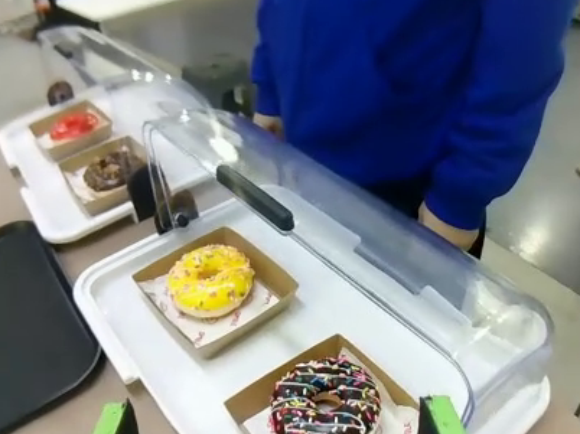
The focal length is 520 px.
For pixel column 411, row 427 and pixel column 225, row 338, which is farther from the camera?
Pixel column 225, row 338.

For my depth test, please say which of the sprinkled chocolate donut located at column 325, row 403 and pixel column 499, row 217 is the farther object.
Pixel column 499, row 217.

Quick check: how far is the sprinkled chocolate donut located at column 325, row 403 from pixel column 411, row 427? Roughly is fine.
78 mm.

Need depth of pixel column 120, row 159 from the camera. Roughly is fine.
776 mm.

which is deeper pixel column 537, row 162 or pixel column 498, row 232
Pixel column 537, row 162.

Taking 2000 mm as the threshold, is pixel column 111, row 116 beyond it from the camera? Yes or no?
No.

